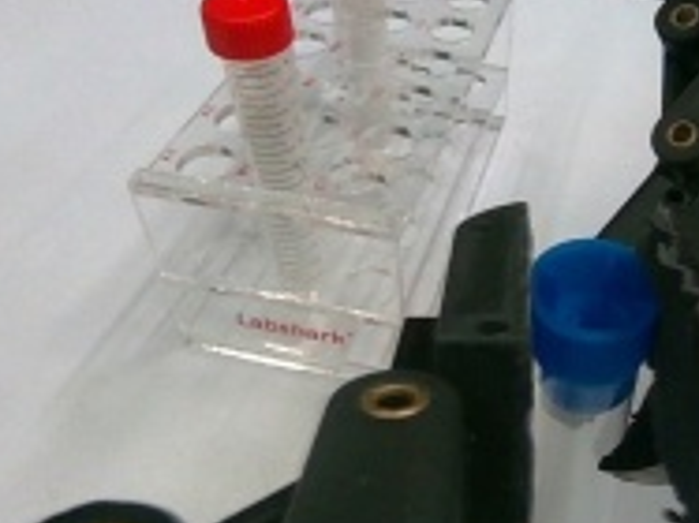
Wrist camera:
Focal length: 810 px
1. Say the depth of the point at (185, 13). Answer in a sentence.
The point at (185, 13) appears at a camera distance of 18.1 inches.
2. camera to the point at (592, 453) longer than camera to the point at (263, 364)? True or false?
false
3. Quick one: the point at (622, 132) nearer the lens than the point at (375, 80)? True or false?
false
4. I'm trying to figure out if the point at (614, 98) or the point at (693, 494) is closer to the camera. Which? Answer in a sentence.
Looking at the point at (614, 98) and the point at (693, 494), what sits nearer the lens is the point at (693, 494).
